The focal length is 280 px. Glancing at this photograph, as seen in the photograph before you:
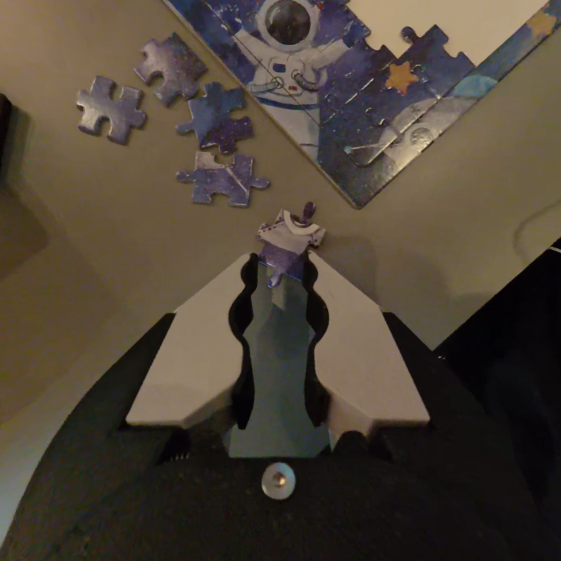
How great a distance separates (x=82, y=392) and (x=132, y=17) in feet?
0.676

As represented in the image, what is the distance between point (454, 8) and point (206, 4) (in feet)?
0.437

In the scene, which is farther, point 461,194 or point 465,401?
point 461,194

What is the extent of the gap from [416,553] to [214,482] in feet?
0.109

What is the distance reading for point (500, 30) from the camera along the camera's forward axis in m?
0.154

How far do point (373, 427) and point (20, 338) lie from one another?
187mm

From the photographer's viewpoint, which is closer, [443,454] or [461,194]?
[443,454]

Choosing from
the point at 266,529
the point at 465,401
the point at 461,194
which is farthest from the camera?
the point at 461,194

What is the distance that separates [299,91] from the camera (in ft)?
0.513

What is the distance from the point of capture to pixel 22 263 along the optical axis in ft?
0.515

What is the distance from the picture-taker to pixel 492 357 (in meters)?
0.160

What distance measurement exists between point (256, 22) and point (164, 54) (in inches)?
2.08

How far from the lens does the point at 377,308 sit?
0.321 ft

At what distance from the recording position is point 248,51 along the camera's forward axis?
0.158 m

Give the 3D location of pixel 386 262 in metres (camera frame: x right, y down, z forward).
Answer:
(0.057, -0.009, 0.152)

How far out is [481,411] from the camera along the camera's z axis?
0.211ft

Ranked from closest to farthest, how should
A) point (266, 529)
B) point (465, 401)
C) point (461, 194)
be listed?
1. point (266, 529)
2. point (465, 401)
3. point (461, 194)

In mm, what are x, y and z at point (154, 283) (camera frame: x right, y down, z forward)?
(-68, 2, 155)

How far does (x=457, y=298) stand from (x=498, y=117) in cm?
9.9

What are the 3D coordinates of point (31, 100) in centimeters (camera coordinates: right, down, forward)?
(-13.6, -9.8, 16.0)

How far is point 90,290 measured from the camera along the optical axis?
0.510 feet

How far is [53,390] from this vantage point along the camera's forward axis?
15.4 cm
